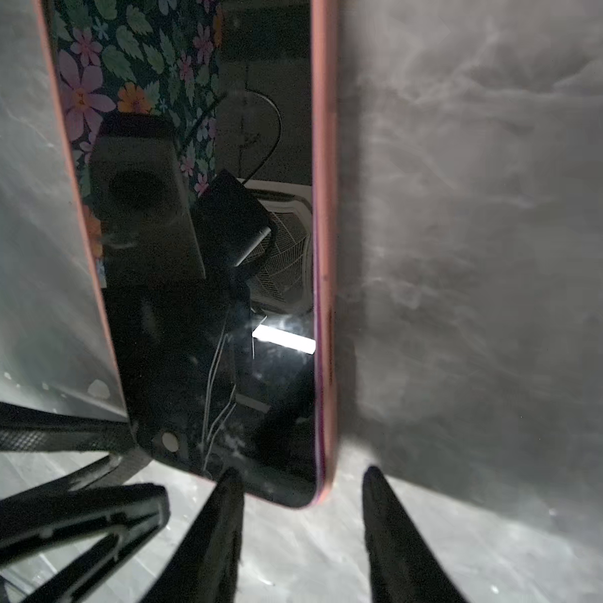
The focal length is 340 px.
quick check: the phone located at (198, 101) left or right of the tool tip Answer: Left.
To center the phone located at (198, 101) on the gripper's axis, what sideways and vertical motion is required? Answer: Left 24 millimetres; up 89 millimetres.
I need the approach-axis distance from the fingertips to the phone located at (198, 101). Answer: 33 millimetres.
